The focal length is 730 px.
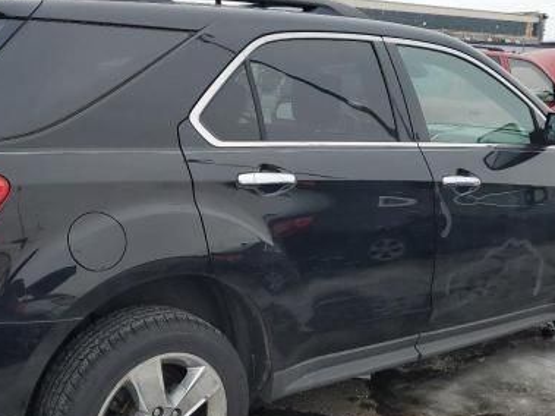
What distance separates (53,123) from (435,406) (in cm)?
229

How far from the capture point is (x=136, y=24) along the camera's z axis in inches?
95.5

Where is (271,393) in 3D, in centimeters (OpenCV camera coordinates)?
(-2, 70, 273)

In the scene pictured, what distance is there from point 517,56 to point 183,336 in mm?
8371

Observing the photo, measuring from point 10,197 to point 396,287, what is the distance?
1.61 m

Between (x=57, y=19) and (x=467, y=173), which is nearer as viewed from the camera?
(x=57, y=19)

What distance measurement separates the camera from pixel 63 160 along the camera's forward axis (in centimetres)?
213

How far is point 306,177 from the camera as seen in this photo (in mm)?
2655

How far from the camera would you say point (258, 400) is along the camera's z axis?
115 inches

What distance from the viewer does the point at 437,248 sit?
312 centimetres

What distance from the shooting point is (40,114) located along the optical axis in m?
2.16

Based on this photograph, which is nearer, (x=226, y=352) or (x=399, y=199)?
(x=226, y=352)

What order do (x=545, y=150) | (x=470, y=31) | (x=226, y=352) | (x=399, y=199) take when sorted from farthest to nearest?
(x=470, y=31), (x=545, y=150), (x=399, y=199), (x=226, y=352)

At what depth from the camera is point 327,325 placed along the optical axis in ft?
9.17

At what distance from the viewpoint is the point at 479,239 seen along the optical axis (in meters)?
3.31

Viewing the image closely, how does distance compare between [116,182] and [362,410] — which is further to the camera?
[362,410]

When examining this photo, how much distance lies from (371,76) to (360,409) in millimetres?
1514

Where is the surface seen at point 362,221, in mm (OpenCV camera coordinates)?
(320, 54, 2822)

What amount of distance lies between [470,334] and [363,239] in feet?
3.07

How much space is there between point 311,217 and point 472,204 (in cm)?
94

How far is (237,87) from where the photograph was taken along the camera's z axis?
102 inches

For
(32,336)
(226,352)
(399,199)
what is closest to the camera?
(32,336)

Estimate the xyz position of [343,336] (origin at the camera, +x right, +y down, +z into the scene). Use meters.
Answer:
(0.26, 0.50, 2.88)
